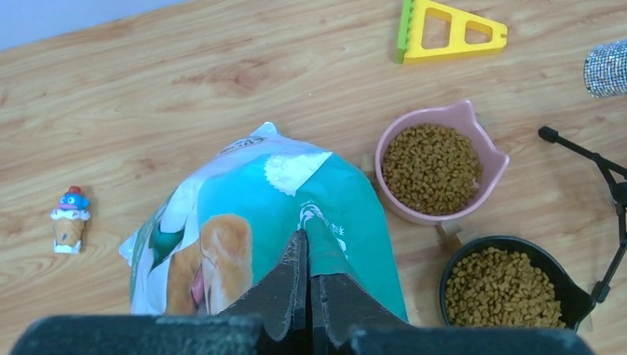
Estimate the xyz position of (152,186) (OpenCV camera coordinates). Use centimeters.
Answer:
(-20.1, 1.2, 49.9)

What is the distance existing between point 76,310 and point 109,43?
1.203 feet

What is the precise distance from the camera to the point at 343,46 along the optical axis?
1.789 ft

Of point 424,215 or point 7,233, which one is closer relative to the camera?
point 424,215

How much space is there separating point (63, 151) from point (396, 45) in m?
0.46

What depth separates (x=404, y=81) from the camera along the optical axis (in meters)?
0.52

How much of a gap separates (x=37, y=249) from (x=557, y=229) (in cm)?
61.1

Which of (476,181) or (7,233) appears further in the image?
(7,233)

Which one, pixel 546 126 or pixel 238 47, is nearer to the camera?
pixel 546 126

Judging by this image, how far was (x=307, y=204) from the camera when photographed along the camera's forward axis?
175 millimetres

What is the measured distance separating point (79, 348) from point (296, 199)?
5.77 inches

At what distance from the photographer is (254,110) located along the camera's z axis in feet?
1.72

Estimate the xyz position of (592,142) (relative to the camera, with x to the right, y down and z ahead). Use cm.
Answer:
(33.0, -4.2, 47.4)

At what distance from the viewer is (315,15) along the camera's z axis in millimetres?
565

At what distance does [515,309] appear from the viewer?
382 millimetres

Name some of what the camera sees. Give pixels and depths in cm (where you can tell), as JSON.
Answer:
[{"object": "pink bowl", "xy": [410, 213], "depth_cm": 40.7}, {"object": "black bowl", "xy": [574, 296], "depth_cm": 36.7}, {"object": "bag", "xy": [265, 201]}]

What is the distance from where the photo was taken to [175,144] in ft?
1.69

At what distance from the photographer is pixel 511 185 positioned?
46.4cm
